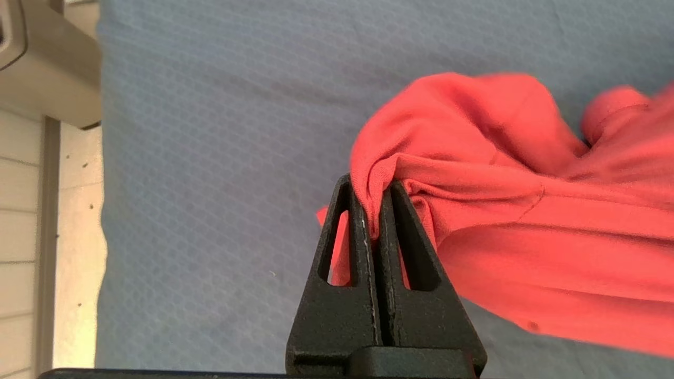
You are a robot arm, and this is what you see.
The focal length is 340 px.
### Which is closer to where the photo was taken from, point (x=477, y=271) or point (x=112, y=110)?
point (x=477, y=271)

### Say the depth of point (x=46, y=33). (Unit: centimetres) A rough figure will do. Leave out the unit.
76

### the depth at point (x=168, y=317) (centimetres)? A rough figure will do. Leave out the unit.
21

